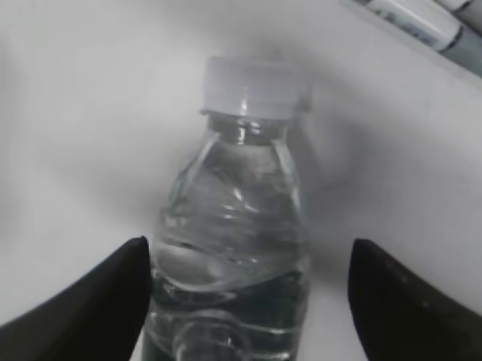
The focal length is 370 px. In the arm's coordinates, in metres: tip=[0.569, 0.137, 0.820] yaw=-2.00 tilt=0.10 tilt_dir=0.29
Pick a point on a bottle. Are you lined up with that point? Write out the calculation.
Bottle: pixel (234, 226)
Spot straight below the gripper: (252, 246)
Gap right in the image ≈ -0.007 m
Gap up in the image ≈ 0.007 m
Image right, in the arm's axes = (cos(yaw), sin(yaw)) = (cos(-2.00), sin(-2.00)) = (-0.416, -0.909)
Image up, in the arm's axes = (-sin(yaw), cos(yaw)) = (0.909, -0.416)
Move = gap right × image right + gap up × image up = -0.007 × (-0.416, -0.909) + 0.007 × (0.909, -0.416) = (0.009, 0.003) m
Target = tip + move = (0.569, 0.137) + (0.009, 0.003) = (0.578, 0.140) m
Distance to move = √(0.009² + 0.003²) = 0.009 m
Lined up (within 0.02 m)? 0.009 < 0.02, so yes
